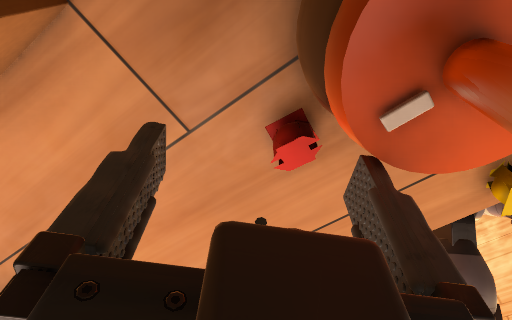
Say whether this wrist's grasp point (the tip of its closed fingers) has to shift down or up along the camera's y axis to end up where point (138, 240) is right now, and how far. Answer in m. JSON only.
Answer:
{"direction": "down", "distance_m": 0.029}

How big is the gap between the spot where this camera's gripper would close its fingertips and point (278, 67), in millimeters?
77

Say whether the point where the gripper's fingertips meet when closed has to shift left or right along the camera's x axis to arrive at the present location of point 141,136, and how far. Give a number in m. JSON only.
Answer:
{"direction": "left", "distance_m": 0.051}

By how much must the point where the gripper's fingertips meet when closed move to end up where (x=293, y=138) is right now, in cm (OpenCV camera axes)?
(2.2, -1.5, 4.3)

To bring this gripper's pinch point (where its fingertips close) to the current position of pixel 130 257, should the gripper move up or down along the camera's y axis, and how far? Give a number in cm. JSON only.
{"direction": "down", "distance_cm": 3.3}

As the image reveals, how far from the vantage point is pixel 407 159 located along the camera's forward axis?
0.142m

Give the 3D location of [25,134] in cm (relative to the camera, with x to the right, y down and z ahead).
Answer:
(-17.2, -1.9, 23.2)

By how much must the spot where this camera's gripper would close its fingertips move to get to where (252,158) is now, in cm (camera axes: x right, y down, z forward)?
(-0.5, -0.2, 8.2)

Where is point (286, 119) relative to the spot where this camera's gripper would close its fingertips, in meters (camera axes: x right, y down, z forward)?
(0.019, -0.030, 0.062)

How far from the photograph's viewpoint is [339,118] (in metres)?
0.143

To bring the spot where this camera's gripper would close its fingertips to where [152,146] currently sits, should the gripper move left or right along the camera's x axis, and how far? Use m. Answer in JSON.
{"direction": "left", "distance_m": 0.045}

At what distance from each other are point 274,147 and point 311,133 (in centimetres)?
2.6

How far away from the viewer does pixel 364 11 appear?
0.110 meters

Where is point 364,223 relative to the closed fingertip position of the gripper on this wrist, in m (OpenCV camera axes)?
(0.046, 0.027, -0.021)

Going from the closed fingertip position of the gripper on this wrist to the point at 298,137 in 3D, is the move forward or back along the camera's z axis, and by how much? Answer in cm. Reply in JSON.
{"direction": "forward", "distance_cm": 4.0}

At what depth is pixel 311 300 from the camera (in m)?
0.045

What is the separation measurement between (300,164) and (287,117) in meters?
0.036

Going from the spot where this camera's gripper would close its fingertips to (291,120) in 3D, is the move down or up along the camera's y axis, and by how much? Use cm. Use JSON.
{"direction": "up", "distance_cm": 2.9}

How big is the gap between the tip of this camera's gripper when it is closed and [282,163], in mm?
56

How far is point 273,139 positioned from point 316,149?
0.037 metres
